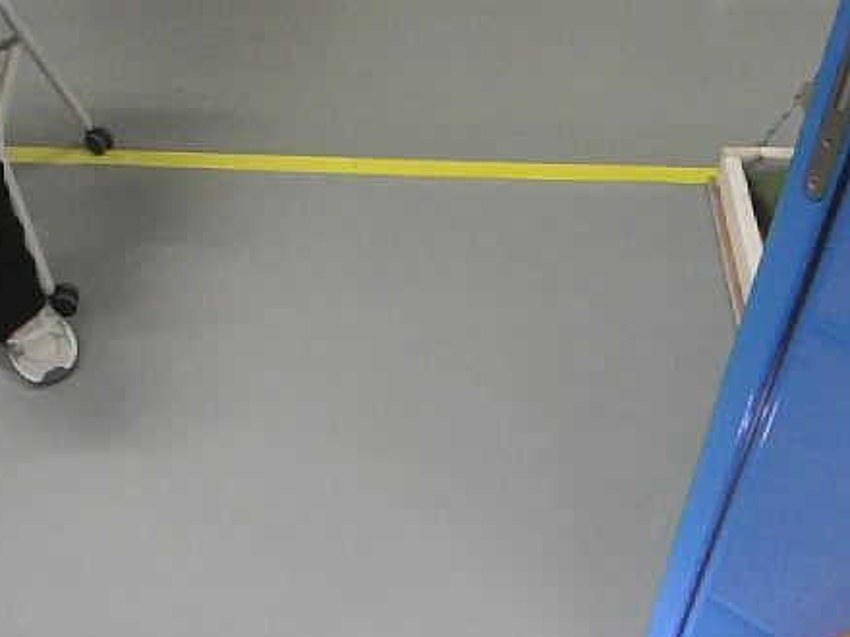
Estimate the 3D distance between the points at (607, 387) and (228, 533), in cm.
69.1
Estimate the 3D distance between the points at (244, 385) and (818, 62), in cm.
129.2
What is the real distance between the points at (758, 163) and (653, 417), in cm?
68.5
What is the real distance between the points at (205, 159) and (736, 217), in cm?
116.6
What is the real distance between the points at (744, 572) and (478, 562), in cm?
55.2
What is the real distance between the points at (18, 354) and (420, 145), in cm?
95.7
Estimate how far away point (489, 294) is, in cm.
183.7
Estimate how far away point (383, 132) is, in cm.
220.6
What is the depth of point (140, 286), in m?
1.89
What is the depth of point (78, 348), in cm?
175.5
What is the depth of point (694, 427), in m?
1.62
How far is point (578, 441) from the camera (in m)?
1.60
